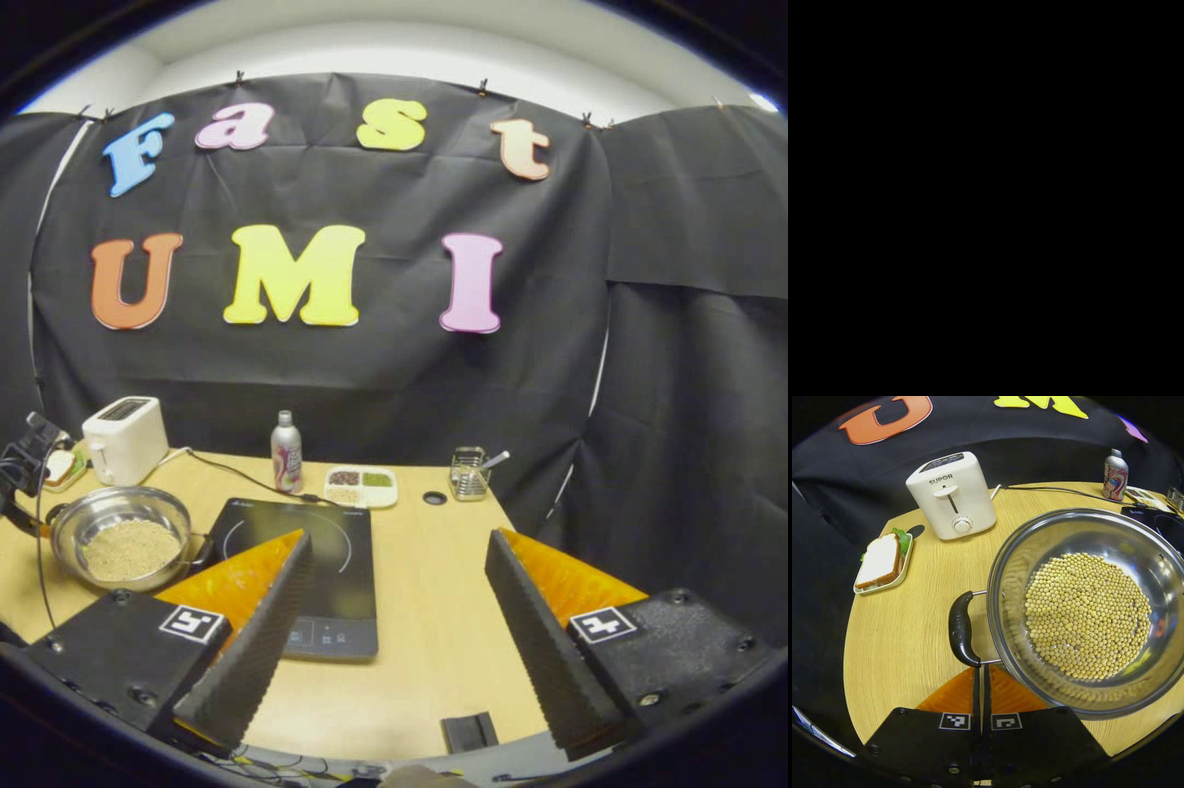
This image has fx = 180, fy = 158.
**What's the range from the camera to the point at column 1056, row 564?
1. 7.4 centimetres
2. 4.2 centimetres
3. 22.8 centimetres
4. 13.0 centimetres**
3. 22.8 centimetres

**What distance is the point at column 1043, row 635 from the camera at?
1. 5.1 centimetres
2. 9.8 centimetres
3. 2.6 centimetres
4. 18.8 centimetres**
4. 18.8 centimetres

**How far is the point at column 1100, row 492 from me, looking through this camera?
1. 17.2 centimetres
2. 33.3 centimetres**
2. 33.3 centimetres

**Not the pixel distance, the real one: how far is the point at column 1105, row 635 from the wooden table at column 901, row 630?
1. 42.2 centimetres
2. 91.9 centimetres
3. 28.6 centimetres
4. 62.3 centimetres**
3. 28.6 centimetres

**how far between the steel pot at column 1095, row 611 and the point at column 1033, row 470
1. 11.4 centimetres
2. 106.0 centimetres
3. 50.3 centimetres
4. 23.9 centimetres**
3. 50.3 centimetres

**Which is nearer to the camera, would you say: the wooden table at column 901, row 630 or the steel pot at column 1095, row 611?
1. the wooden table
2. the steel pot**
2. the steel pot

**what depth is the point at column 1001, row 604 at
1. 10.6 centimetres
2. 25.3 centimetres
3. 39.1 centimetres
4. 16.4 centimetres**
4. 16.4 centimetres

